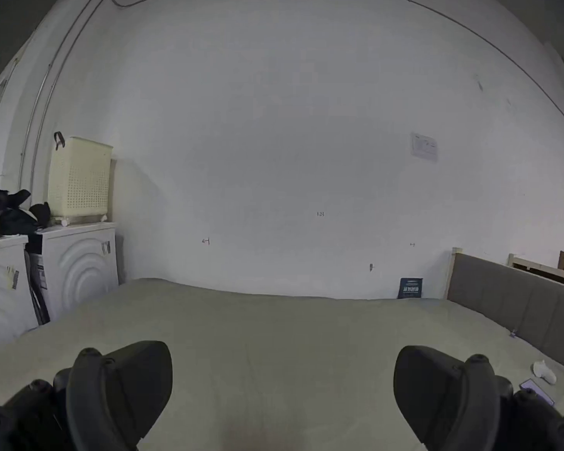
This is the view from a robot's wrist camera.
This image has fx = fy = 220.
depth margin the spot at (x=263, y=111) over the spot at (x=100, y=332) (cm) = 65.1
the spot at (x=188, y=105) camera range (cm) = 118.1
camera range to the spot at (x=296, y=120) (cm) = 117.7
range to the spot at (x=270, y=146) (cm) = 118.7
